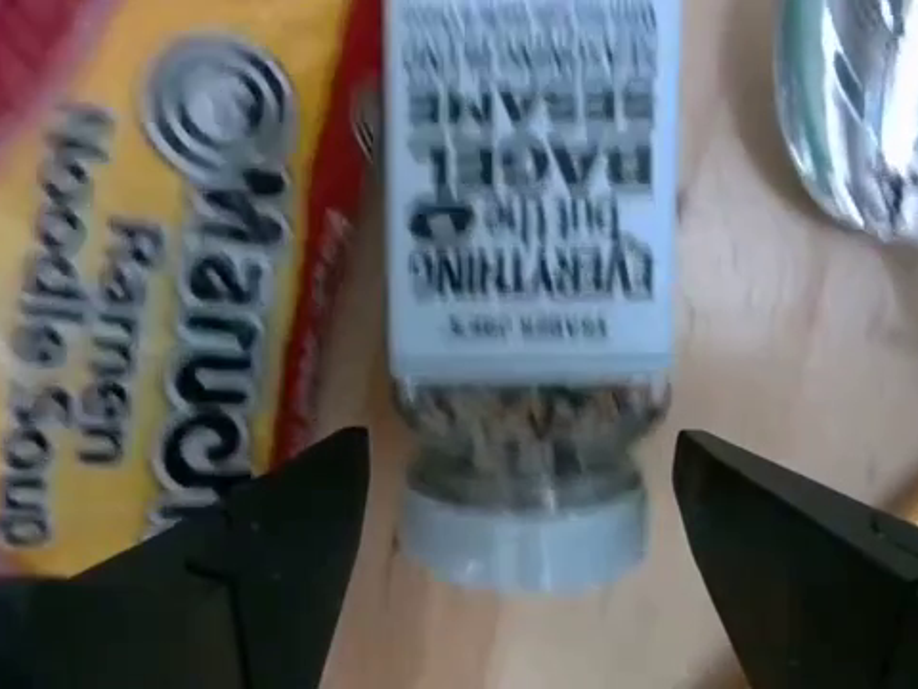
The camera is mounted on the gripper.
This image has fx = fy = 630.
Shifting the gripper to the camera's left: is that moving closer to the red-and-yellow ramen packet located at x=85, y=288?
Yes.
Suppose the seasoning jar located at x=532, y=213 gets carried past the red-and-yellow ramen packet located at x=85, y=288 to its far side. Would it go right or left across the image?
Left.
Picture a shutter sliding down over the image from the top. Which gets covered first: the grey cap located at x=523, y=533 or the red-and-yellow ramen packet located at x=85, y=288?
The red-and-yellow ramen packet.
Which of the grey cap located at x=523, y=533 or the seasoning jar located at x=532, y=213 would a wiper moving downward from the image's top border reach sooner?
The seasoning jar.
